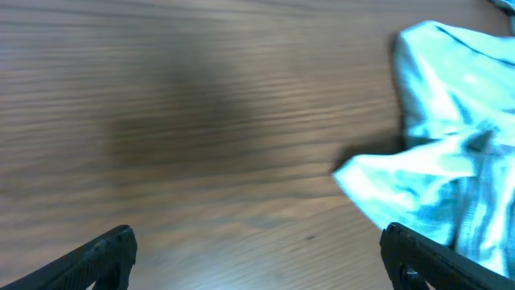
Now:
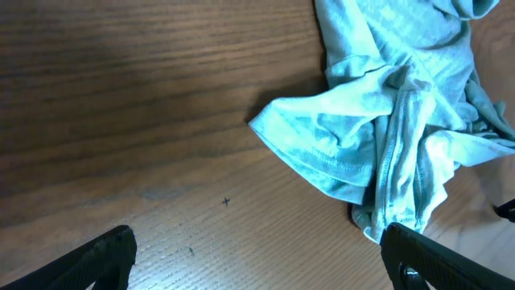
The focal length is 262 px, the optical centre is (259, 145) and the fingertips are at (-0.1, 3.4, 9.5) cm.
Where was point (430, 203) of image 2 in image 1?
out of view
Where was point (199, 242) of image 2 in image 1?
[285, 269]
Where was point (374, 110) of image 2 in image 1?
[454, 171]
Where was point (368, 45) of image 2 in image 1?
[447, 110]
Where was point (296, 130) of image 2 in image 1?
[375, 184]
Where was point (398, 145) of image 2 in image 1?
[480, 207]
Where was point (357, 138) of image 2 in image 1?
[437, 196]
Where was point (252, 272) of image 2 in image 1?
out of view
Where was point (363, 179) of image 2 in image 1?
[442, 236]
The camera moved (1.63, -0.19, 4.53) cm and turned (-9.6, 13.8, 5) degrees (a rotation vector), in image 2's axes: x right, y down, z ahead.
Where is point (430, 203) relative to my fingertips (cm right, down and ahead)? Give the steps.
Same point in image 1: out of view, so can't triangulate
Estimated depth ≈ 25.2 cm
Right of the camera ≈ 16.6 cm
Down from the camera ≈ 5.6 cm
From the fingertips = (right, down, depth) - fingertips = (16.6, 5.6, 25.2) - (-0.1, 3.4, 9.5) = (16.7, 2.2, 15.7) cm
Between the fingers? no
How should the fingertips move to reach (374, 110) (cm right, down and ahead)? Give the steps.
Same point in image 1: (454, 171)
Lens distortion: small
With the camera's turn undone = (454, 171) rotated by (9.6, -13.8, -5) degrees = (369, 114)
Shift in x = 369 - 374 = -5 px, too small to triangulate
Estimated depth ≈ 22.2 cm
Right of the camera = (x - centre x) * depth / focal length = (374 - 259) * 22.2 / 262 = 9.7 cm
Down from the camera = (y - centre y) * depth / focal length = (110 - 145) * 22.2 / 262 = -3.0 cm
From the fingertips = (right, down, depth) - fingertips = (9.7, -3.0, 22.2) - (-0.1, 3.4, 9.5) = (9.8, -6.4, 12.7) cm
Between the fingers? no
